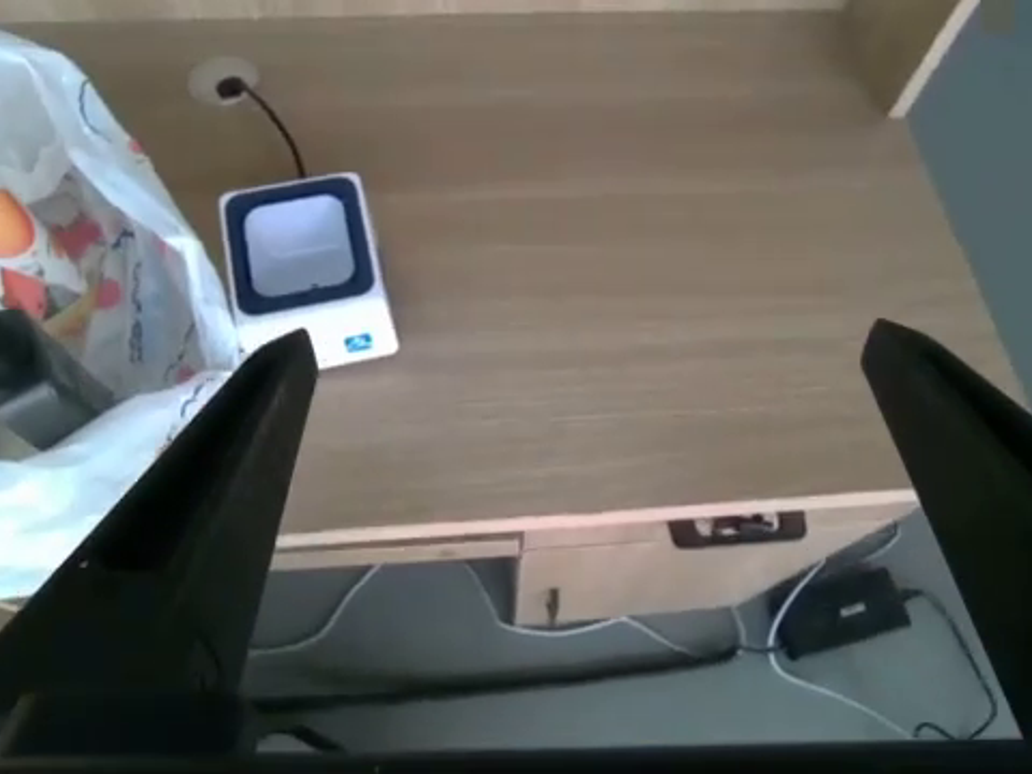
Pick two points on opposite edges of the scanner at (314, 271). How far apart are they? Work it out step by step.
Physical span ≈ 9.4 cm
Edge pixels: (233, 290), (377, 257)
Span in the image = √((377 - 233)² + (290 - 257)²) = 148 px
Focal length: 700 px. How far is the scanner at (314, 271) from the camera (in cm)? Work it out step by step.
Distance from the camera = focal length × physical span / span in the image = 700 × 9.4 / 148 = 44.5 cm
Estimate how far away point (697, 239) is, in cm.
55.5
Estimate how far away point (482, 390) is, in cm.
49.0
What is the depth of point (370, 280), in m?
0.45
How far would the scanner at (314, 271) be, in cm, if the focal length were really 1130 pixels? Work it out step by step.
Distance from the camera = focal length × physical span / span in the image = 1130 × 9.4 / 148 = 71.8 cm
